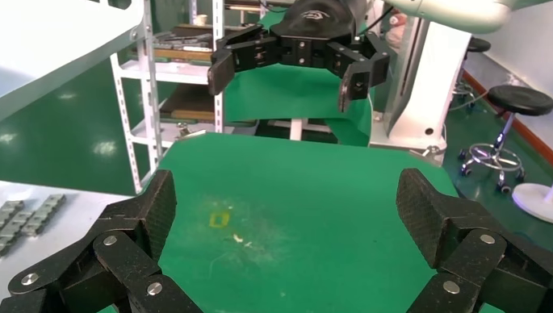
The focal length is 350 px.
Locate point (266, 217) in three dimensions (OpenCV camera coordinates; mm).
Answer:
(-18, 100, 577)

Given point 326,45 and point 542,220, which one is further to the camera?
point 542,220

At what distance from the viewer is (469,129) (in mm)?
2830

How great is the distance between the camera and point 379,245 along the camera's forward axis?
0.549 meters

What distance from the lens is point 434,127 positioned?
5.778 ft

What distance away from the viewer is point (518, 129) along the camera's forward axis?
283.3 centimetres

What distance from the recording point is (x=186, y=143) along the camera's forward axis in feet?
2.438

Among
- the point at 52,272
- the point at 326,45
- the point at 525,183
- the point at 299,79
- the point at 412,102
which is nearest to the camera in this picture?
the point at 52,272

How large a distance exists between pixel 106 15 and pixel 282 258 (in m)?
0.458

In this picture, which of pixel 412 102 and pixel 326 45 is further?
pixel 412 102

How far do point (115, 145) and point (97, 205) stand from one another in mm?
1679

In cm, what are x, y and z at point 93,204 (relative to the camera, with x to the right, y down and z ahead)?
(-38.5, 10.1, 71.7)

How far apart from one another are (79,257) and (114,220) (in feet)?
0.060

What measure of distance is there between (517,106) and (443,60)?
734 mm

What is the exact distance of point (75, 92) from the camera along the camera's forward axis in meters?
2.821

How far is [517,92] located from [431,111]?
82.8cm

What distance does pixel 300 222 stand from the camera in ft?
1.887

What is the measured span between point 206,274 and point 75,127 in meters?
2.346

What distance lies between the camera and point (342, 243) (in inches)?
21.49

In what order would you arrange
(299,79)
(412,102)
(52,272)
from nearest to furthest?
(52,272) → (299,79) → (412,102)

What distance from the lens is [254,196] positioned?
2.027 feet

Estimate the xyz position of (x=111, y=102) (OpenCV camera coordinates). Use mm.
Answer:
(-1312, -425, 2715)

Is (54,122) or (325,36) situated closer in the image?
(325,36)
